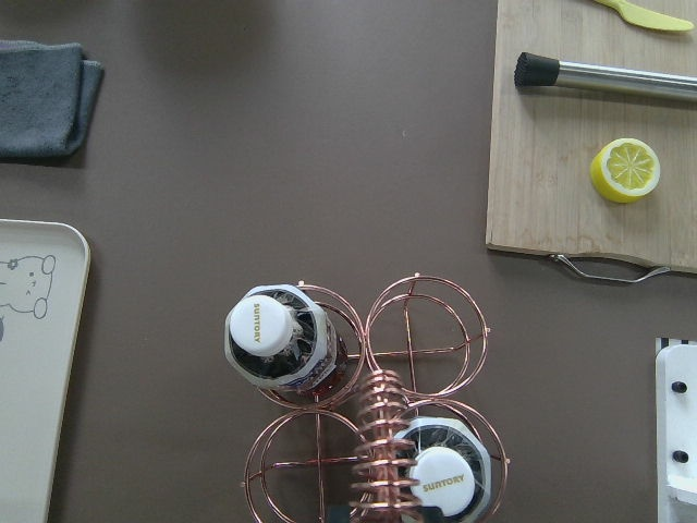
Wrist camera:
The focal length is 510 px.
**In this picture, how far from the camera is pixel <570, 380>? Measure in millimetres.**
470 mm.

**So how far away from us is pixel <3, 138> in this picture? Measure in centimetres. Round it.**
49 cm.

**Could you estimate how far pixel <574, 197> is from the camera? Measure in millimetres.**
496 mm.

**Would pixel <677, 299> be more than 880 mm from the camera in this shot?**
No.

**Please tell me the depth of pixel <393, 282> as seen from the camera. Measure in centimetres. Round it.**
48 cm.

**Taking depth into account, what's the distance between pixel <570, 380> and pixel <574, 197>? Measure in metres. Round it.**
0.18 m.

